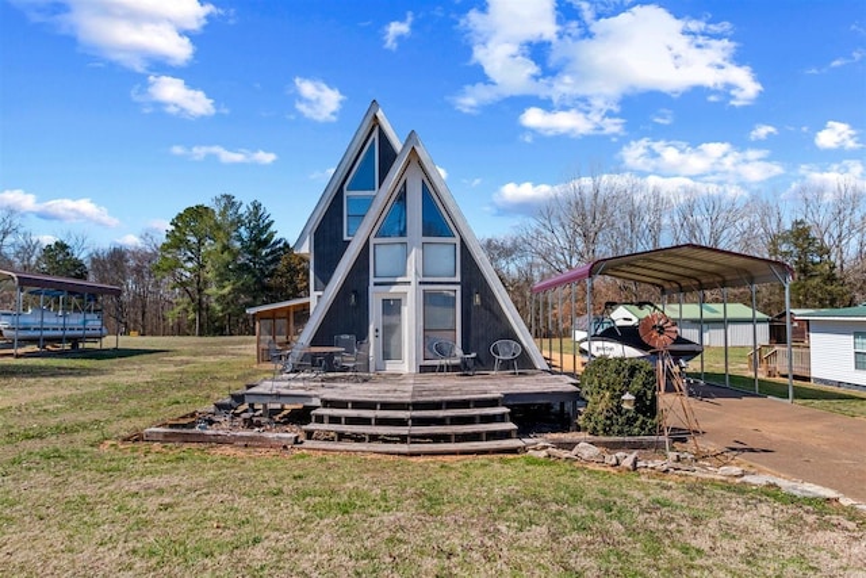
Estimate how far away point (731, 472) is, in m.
6.412
